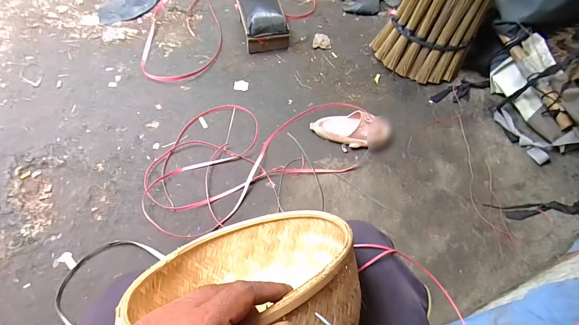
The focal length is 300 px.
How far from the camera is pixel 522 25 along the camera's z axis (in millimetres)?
951

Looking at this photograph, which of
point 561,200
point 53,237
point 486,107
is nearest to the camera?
point 53,237

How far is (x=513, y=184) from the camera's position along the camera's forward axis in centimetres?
99.1

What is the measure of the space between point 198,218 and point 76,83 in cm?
72.6

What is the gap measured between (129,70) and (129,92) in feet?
0.357

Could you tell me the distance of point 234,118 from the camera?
1071mm

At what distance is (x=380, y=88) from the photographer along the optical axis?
3.898 feet

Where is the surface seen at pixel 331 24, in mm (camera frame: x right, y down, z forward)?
(185, -605, 1329)

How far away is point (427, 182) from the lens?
1.001 metres

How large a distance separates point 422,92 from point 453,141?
0.725 feet

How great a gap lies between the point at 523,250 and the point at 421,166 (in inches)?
14.37

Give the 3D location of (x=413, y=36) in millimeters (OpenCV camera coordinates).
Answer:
(439, -446, 1072)

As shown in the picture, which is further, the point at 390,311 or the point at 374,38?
the point at 374,38

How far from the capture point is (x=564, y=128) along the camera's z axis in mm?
923

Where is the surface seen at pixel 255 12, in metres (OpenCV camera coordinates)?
(-0.126, -0.561, 1.136)

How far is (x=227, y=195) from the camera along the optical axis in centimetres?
92.3

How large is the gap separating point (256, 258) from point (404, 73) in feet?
3.188

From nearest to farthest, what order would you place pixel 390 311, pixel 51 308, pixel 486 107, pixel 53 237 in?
pixel 390 311, pixel 51 308, pixel 53 237, pixel 486 107

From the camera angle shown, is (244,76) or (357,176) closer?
(357,176)

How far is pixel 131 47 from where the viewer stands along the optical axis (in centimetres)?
122.8

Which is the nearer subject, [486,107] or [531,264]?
[531,264]

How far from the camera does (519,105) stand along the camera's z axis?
1.012 meters

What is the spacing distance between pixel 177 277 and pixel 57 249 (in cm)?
62.4
